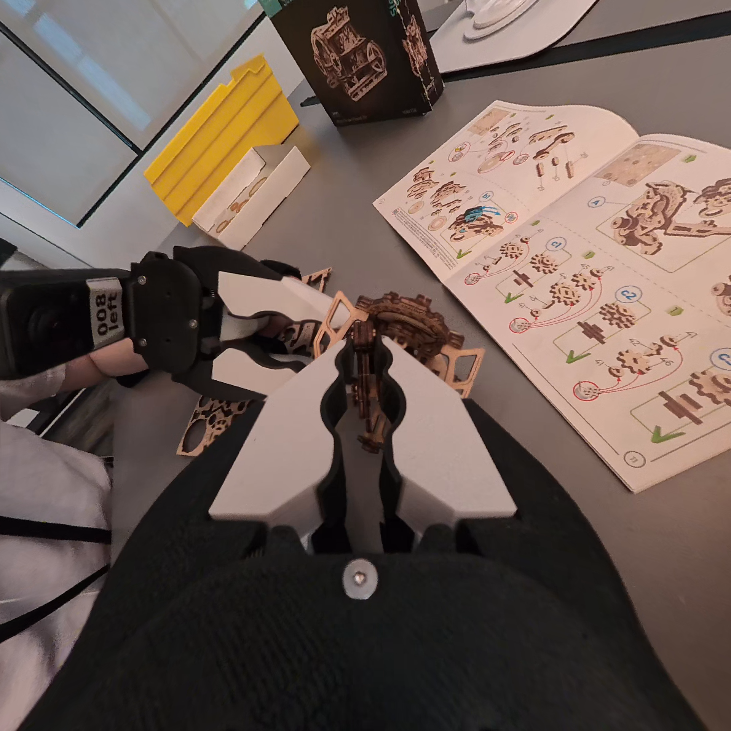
Input: camera to the dark wooden sub-assembly located at <366, 380> distance pls
Measure in centimetres. Reply in plain English.
Output: 14.9 cm, roughly.
Input: Measure the grey table located at <655, 556> to pixel <391, 295>, straight line. Measure in centimetres. Reply in plain English.
Output: Roughly 13.9 cm in a straight line.
Input: Find the distance between the grey table located at <655, 556> and the camera. Measure in centimetres. Reply in plain English.
Output: About 10.8 cm.
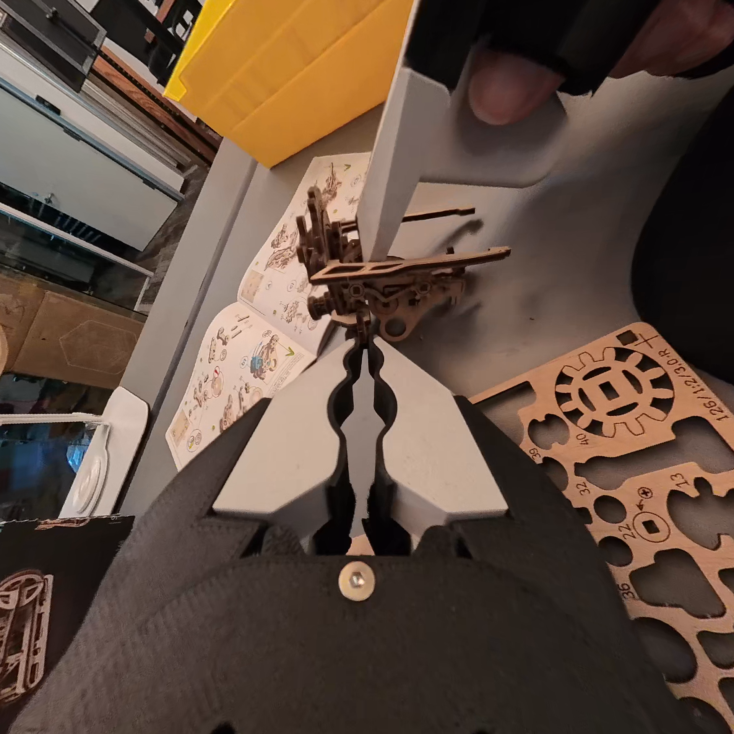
Input: camera to the grey table located at <528, 254> distance pls
Measure in centimetres. Reply in plain English.
Output: 13.7 cm, roughly.
Input: Measure pixel <267, 337> to the grey table located at <528, 254>, straight line. Measure in centimetres. Reply in plain English.
Output: Roughly 18.0 cm in a straight line.
Input: Find the distance between pixel <59, 636> and the camera. Measure in centimetres. Reply in plain English.
Output: About 24.3 cm.
